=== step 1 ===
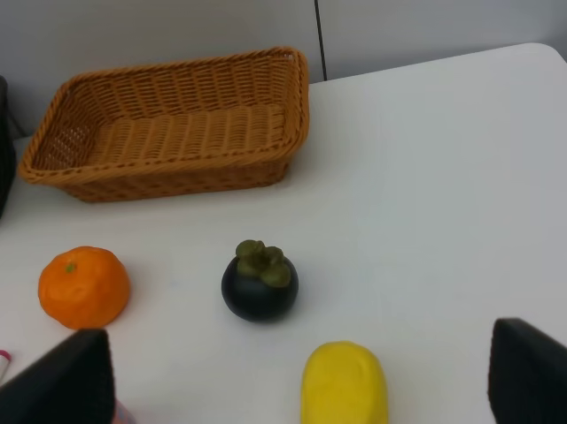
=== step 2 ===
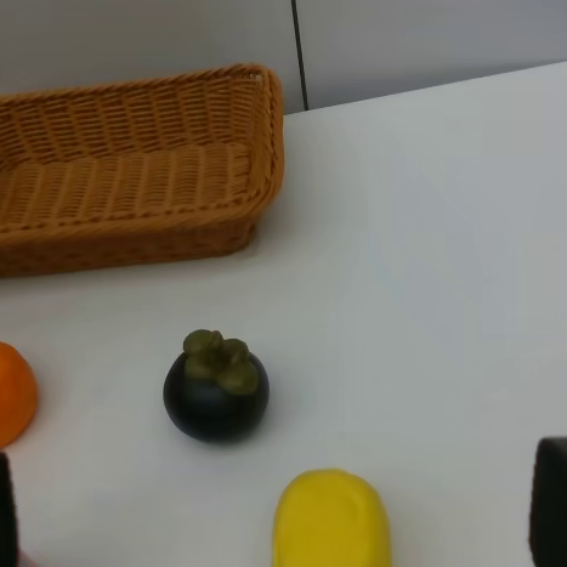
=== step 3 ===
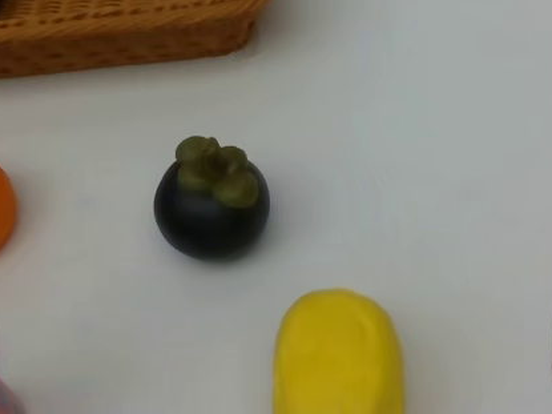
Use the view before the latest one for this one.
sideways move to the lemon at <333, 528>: 39 millimetres to the right.
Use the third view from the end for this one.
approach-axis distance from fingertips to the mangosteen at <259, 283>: 259 millimetres.
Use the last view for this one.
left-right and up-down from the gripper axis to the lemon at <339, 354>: 39 millimetres to the right, 153 millimetres down.
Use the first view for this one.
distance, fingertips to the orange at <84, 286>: 361 millimetres.
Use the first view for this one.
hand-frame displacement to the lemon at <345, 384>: 39 millimetres to the right, 153 millimetres down, 167 millimetres forward.
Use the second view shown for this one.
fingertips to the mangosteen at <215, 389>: 292 millimetres.
